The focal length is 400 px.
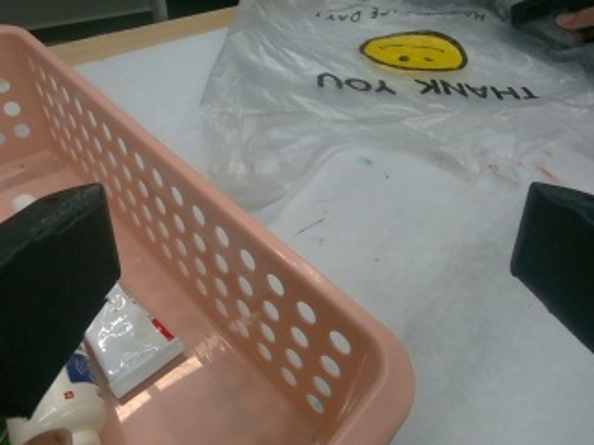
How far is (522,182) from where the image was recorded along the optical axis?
0.32 m

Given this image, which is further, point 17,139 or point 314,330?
point 17,139

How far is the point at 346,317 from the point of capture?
123 millimetres

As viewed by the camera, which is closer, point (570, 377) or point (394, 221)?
point (570, 377)

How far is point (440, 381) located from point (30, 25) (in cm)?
177.2

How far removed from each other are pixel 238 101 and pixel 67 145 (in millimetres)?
148

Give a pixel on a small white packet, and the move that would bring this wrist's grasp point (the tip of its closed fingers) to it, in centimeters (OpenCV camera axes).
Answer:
[129,338], offset (-8.1, 5.7, 7.5)

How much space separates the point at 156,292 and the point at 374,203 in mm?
154

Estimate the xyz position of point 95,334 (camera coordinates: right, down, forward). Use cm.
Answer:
(-9.1, 5.1, 18.1)

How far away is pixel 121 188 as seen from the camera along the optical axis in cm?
21.5

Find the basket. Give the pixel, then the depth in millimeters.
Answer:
[273, 279], 143 millimeters

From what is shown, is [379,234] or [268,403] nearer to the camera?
[268,403]

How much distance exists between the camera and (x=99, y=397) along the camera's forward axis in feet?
0.51

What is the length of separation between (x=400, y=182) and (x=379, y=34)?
0.883 ft

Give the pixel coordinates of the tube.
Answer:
(69, 408)

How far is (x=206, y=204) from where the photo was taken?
15.4 cm

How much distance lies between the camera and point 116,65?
38.2cm

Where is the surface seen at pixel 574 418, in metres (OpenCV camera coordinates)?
(0.131, 0.093, 0.189)

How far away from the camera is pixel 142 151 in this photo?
0.18m

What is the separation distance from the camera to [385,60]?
0.44 meters
